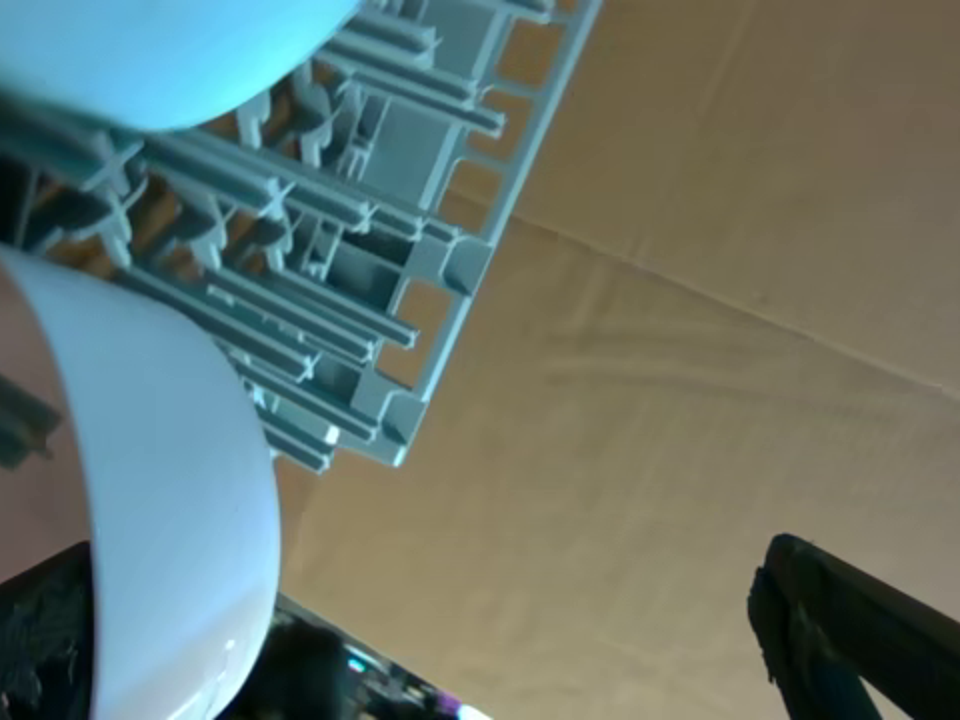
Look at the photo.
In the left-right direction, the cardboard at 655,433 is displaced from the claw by 17.3 centimetres right.
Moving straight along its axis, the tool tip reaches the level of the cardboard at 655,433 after 35.5 centimetres.
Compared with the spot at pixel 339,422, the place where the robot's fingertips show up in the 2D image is lower.
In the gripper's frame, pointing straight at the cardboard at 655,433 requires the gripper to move down.
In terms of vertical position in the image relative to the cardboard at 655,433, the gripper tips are further down.
